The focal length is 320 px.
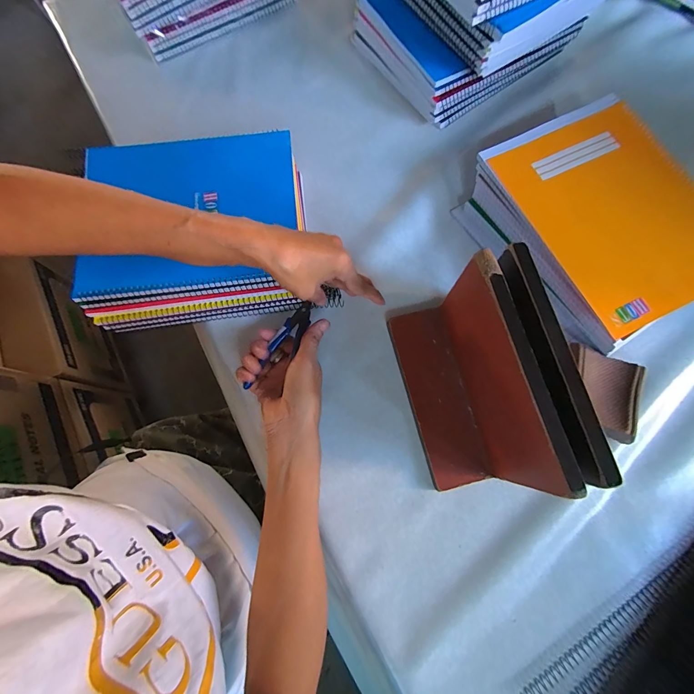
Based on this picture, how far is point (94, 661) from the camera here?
7.15 inches

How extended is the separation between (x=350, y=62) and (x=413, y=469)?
612mm

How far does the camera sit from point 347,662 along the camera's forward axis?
468mm

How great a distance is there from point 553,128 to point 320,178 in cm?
30.5

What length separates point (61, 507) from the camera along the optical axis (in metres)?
0.22

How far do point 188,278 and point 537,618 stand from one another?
50.3 centimetres

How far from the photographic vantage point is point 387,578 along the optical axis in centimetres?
33.2

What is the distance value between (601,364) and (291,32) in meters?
0.69

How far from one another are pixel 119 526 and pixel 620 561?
0.47m

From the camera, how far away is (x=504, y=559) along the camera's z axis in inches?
13.19

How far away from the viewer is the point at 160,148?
1.374 feet

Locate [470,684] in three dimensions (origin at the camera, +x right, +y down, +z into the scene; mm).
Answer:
(118, 322, 310)

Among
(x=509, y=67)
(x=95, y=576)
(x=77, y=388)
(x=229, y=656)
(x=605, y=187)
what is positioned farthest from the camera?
(x=77, y=388)

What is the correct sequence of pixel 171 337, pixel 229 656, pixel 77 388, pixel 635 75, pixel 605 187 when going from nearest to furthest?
pixel 229 656 < pixel 605 187 < pixel 635 75 < pixel 77 388 < pixel 171 337

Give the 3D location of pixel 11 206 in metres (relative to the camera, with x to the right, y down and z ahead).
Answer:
(-0.229, -0.096, 0.222)

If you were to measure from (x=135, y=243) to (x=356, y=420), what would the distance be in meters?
0.27

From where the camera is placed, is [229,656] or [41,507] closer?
[41,507]

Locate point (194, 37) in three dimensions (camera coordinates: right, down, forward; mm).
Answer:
(-244, -496, 520)

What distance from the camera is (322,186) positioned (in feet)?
1.53

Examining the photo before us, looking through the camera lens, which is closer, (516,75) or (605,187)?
(605,187)

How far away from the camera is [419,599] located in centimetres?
32.8

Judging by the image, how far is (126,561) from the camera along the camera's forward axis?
23.7cm

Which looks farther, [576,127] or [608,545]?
[576,127]
